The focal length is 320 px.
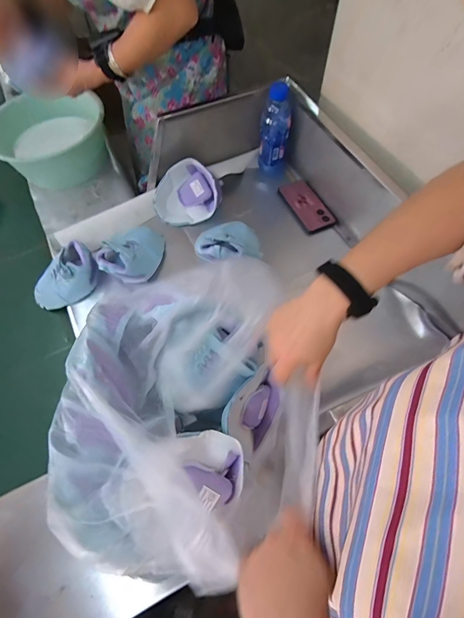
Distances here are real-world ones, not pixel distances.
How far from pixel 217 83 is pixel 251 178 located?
0.249 metres

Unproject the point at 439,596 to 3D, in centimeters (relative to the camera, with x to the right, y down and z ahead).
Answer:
(10.0, 14.0, 15.5)

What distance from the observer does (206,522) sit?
0.329 meters

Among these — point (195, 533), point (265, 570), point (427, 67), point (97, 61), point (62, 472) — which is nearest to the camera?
point (265, 570)

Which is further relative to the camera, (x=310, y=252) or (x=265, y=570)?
(x=310, y=252)

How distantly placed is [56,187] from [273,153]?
0.589m

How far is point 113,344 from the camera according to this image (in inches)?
18.03

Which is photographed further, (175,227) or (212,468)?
(175,227)

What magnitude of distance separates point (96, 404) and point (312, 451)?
0.259 m

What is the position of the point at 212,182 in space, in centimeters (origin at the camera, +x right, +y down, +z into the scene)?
(-4.5, -30.1, 76.2)

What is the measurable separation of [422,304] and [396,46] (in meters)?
0.455

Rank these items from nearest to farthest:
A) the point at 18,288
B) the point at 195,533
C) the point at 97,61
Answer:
1. the point at 195,533
2. the point at 97,61
3. the point at 18,288

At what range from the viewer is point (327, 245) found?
0.767 metres

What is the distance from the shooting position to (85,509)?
360 mm

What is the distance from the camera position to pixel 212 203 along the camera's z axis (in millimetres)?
784

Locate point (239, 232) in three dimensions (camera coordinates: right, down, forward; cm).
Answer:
(1.8, -17.8, 74.1)

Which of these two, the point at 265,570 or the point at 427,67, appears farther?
the point at 427,67

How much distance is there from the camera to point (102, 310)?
1.579 ft

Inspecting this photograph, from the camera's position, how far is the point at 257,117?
2.674ft

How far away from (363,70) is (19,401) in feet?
3.039

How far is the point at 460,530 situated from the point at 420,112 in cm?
62.6

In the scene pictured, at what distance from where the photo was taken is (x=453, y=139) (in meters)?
0.545

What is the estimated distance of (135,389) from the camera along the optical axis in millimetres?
437
